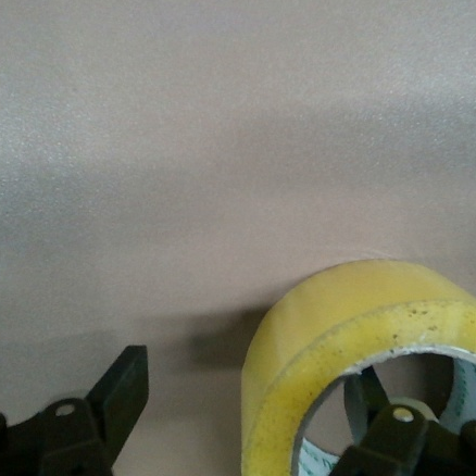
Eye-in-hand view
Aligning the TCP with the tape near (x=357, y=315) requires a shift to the right.
